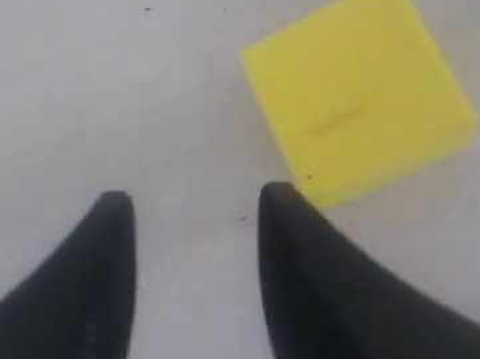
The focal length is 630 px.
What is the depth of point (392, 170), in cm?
21.6
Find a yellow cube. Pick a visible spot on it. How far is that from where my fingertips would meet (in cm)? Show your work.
Where the fingertips would meet: pixel (180, 254), depth ≈ 12.1 cm
Yellow cube: pixel (360, 95), depth ≈ 22.5 cm
Ahead = object depth − fingertip depth = 22.5 − 12.1 = 10.4 cm
Right of the fingertips ≈ 6.3 cm
Down from the fingertips ≈ -3.2 cm
Distance = √(ahead² + right² + down²) = √(10.4² + 6.3² + (-3.2)²) = 12.6 cm
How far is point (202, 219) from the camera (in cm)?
29.0
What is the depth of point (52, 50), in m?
0.336
